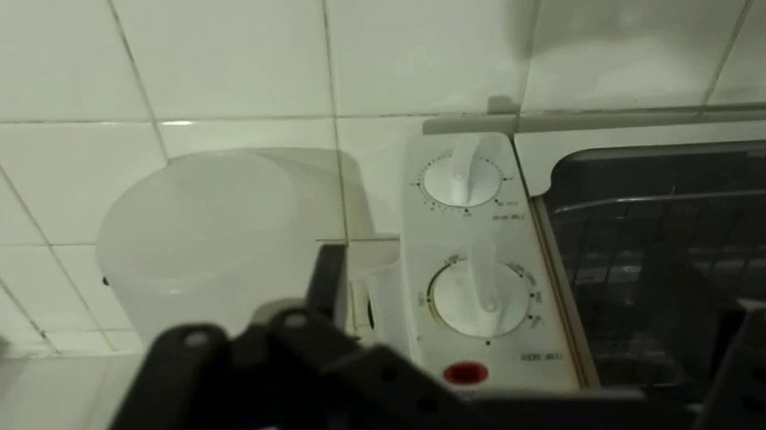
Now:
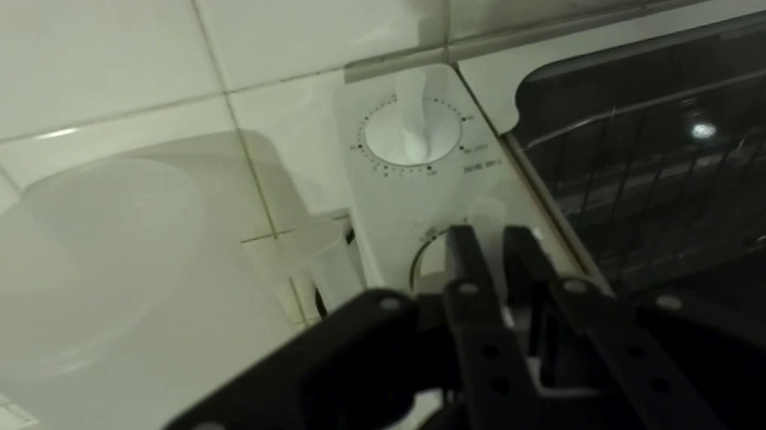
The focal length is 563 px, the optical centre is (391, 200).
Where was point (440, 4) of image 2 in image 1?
[517, 82]
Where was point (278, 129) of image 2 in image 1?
[368, 154]
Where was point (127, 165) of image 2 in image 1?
[248, 158]
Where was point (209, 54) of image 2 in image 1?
[329, 87]
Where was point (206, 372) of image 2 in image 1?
hidden
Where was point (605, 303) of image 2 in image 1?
on the gripper
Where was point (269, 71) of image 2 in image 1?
[370, 108]
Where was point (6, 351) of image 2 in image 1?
[135, 269]
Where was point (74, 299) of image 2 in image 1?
[189, 245]
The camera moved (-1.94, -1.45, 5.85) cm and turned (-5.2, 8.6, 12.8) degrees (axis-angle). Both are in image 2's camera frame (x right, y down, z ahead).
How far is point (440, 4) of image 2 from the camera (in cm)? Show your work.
Match in image 1: (517, 82)
Lens distortion: small
With the camera's turn undone = (517, 82) rotated by (5.2, -8.6, -12.8) degrees = (398, 15)
Disparity in x = 398 - 440 = -42 px
Pixels from centre = 398 - 391 = 7 px
Depth = (focal length · move right - pixels from centre · move ahead) / disparity = (563 · (-1.94) - 7 · 5.85) / (-42) = (-1092.22 - 40.95) / (-42) = -1133.17 / (-42) = 27.0 cm
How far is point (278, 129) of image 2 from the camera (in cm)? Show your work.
Match in image 1: (368, 154)
Lens distortion: small
With the camera's turn undone = (368, 154) rotated by (5.2, -8.6, -12.8) degrees = (266, 117)
Disparity in x = 266 - 278 = -12 px
Pixels from centre = 266 - 391 = -125 px
Depth = (focal length · move right - pixels from centre · move ahead) / disparity = (563 · (-1.94) - (-125) · 5.85) / (-12) = (-1092.22 - (-731.25)) / (-12) = -360.97 / (-12) = 30.1 cm
